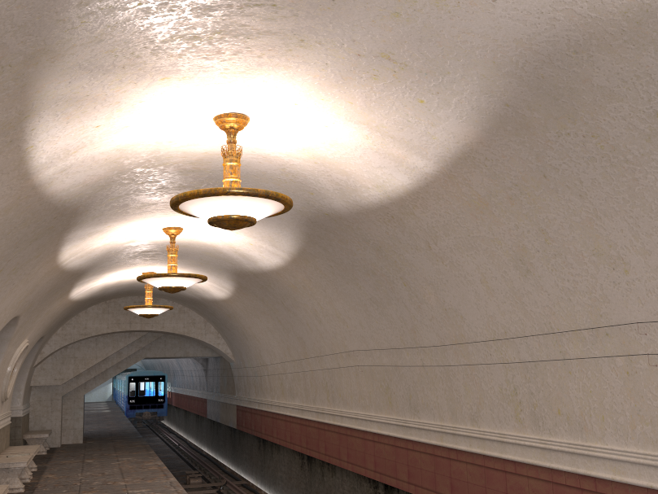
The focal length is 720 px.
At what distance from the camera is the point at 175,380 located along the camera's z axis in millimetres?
36117

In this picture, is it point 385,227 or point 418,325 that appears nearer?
point 385,227

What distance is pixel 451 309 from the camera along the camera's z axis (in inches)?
302

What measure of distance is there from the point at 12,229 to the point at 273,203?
2.71 meters

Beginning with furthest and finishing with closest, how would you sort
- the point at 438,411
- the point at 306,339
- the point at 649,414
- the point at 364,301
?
the point at 306,339 → the point at 364,301 → the point at 438,411 → the point at 649,414

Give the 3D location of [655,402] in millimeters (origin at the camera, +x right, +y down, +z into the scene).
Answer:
(2373, 1128, 5220)

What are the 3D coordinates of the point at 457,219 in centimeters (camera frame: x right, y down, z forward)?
(116, -25, 651)

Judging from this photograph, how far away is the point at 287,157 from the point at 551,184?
8.97 ft

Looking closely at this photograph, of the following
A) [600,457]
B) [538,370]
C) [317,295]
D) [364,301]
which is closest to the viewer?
[600,457]

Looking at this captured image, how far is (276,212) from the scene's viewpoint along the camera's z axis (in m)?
6.06

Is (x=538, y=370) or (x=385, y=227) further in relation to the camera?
(x=385, y=227)

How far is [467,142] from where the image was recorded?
5450 mm

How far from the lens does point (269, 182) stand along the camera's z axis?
311 inches

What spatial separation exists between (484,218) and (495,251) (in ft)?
1.23

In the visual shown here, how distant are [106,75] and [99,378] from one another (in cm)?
1817

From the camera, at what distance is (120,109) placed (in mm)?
5321

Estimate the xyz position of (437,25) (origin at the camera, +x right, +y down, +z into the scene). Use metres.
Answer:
(0.65, -1.32, 4.30)

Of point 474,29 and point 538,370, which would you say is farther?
point 538,370

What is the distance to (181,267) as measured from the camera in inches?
560

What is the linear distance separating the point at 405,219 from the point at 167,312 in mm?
13735

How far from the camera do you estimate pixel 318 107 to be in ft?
18.8

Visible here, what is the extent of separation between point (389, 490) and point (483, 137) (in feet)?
21.4

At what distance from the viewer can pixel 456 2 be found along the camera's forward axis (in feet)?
13.3
